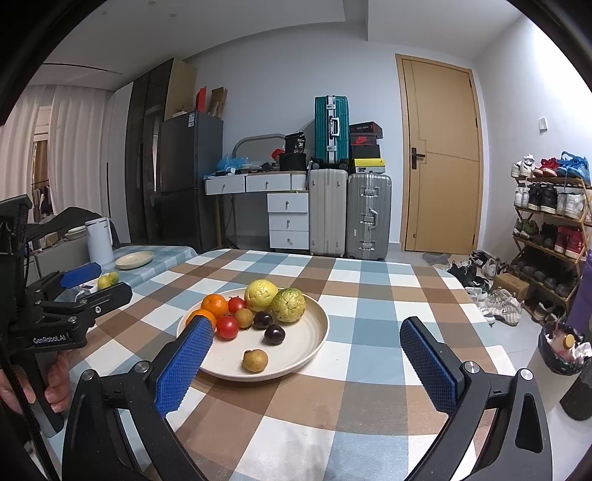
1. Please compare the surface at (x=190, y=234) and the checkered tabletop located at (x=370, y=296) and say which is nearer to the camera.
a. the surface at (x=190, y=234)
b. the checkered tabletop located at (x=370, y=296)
b
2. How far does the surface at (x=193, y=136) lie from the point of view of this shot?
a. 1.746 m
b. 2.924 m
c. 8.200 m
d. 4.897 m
a
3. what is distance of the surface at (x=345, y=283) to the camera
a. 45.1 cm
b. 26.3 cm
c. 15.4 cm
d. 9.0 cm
a
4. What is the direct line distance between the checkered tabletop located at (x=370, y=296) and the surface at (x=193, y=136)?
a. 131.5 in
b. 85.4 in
b
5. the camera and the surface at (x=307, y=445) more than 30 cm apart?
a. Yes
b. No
b
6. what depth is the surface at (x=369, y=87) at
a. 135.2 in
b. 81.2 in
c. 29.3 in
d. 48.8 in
b
